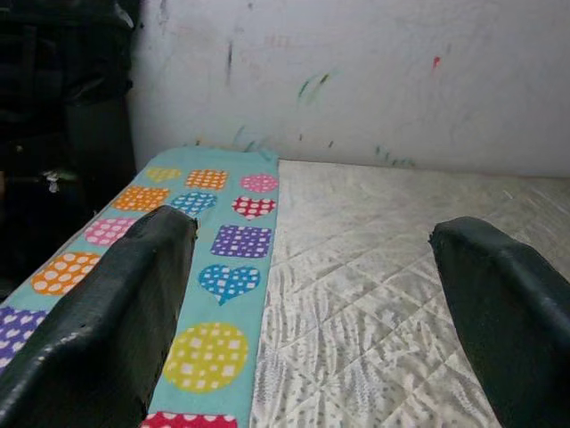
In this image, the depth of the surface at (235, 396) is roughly 19 in.
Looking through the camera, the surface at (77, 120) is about 40 in away.
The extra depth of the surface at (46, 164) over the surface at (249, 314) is 16 in.
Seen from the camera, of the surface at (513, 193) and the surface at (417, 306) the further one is the surface at (513, 193).
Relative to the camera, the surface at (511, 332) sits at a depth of 3 in.
